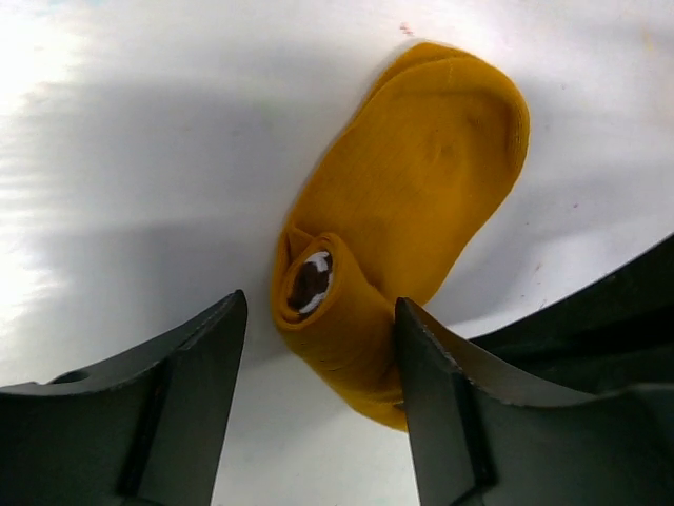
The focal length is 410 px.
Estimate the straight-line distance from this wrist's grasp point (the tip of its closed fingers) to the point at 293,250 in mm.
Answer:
22

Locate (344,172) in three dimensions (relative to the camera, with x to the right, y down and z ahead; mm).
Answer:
(4, -31, 156)

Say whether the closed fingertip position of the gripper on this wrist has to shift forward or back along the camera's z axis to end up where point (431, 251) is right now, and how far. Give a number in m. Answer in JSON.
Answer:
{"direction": "forward", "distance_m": 0.035}

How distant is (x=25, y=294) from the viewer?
12.1 cm

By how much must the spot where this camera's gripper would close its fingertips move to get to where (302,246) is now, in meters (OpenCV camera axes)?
(-0.006, -0.021, 0.004)

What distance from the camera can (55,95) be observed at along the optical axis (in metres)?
0.112

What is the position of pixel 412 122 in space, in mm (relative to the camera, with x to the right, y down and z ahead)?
(30, -53, 163)

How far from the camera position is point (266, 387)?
169 mm

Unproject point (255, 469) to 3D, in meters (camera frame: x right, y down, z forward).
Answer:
(-0.035, 0.093, 0.178)

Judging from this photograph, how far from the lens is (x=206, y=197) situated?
138 mm

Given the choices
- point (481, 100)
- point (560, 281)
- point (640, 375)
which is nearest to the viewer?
point (640, 375)

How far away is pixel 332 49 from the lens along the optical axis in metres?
0.144

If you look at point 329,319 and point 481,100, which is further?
point 481,100

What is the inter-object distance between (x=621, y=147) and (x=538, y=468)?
0.253 meters

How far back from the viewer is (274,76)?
138 mm

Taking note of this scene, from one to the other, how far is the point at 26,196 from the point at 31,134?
0.057 ft

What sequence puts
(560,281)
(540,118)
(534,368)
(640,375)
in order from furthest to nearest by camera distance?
(560,281) > (540,118) > (534,368) > (640,375)

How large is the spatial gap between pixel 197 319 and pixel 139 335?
0.127 ft

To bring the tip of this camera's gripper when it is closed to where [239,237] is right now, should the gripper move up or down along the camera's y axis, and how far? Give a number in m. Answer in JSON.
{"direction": "up", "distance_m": 0.024}

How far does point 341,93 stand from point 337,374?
10.2 cm

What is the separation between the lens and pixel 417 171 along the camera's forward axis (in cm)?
16.9

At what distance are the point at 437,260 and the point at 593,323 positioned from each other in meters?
0.076

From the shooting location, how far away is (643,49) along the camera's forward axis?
0.738 feet

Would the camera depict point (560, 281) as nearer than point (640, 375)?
No

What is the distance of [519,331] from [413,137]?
0.273 ft

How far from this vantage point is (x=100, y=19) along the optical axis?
112 mm

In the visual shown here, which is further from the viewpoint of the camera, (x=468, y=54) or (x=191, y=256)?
(x=468, y=54)
